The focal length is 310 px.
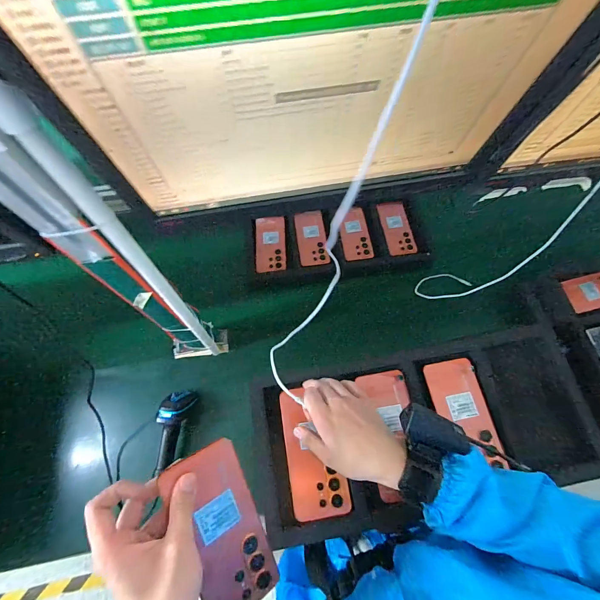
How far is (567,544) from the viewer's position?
10.69 inches

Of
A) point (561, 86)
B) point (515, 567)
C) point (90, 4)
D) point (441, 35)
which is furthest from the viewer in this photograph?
point (515, 567)

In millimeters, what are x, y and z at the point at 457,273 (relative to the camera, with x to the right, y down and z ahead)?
(363, -60, 725)

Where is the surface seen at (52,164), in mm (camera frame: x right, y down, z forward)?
(-199, -109, 252)

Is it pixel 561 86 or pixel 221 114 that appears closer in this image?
pixel 221 114

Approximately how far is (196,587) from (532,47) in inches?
19.47

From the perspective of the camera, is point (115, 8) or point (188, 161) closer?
point (115, 8)

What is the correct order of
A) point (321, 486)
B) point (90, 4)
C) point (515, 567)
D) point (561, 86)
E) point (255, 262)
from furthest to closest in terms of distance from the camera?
point (255, 262), point (321, 486), point (515, 567), point (561, 86), point (90, 4)

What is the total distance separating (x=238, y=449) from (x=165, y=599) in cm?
47.8

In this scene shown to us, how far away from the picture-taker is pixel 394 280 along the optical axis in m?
0.785

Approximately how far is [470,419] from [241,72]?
51.0 cm

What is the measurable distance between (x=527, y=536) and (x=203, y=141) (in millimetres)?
449

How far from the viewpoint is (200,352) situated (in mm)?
729

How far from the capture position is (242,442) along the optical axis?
2.339 ft

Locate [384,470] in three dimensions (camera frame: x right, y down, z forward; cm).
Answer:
(9.2, 18.5, 34.2)

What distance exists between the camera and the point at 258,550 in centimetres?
33.7

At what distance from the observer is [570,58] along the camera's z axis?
0.233m

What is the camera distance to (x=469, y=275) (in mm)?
699

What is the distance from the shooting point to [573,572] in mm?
263

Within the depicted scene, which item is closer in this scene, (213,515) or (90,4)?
(90,4)

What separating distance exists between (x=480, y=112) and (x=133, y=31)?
0.269m

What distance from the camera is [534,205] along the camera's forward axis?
21.01 inches

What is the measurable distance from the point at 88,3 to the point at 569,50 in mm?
310
